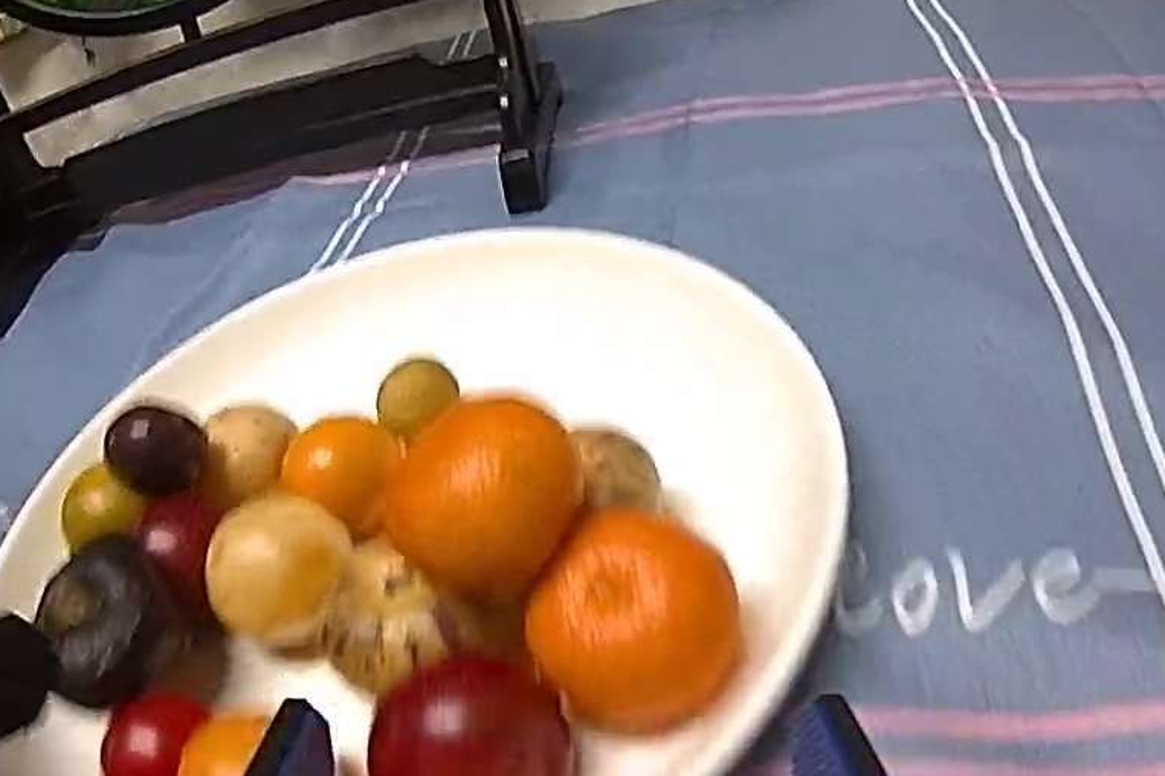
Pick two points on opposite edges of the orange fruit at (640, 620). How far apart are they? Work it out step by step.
Physical span ≈ 4.4 cm
Edge pixels: (574, 714), (698, 538)
Apparent span = sqrt((698 - 574)^2 + (714 - 538)^2) = 215 px
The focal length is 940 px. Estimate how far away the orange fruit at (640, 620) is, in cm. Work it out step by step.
Distance = focal length * physical span / apparent span = 940 * 4.4 / 215 = 19.2 cm
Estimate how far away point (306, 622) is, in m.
0.226
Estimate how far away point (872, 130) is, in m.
0.376
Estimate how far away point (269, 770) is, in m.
0.098
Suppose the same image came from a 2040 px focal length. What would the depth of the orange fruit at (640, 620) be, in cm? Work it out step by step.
Distance = focal length * physical span / apparent span = 2040 * 4.4 / 215 = 41.7 cm
